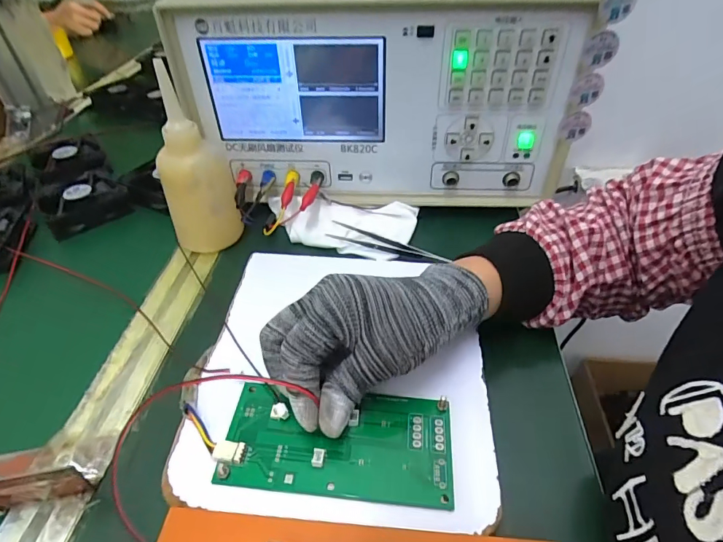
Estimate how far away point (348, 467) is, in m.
0.254
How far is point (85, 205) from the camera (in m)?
0.455
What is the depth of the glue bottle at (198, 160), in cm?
38.7
